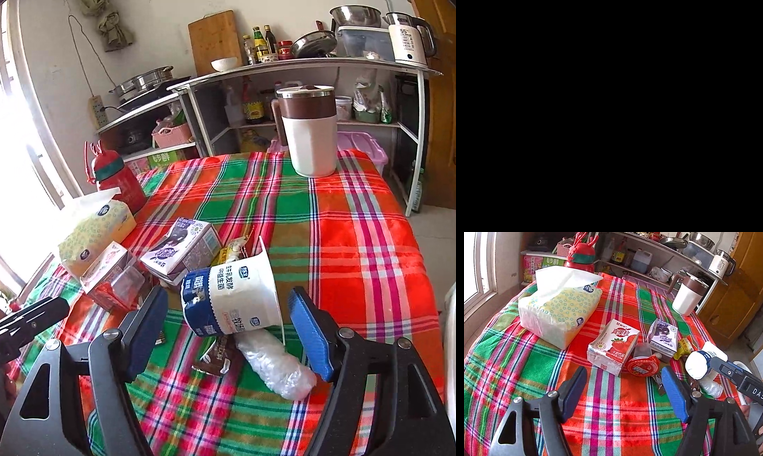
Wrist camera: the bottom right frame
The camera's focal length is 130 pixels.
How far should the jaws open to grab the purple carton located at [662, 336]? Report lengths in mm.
56 mm
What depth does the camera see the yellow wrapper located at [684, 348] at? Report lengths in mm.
237 mm
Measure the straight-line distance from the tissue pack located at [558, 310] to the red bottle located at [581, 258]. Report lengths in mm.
146 mm
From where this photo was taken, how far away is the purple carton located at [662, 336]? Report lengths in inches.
8.8 in
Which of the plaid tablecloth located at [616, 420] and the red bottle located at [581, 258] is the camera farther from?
the red bottle
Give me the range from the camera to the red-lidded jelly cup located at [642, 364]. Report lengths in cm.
16.4 cm
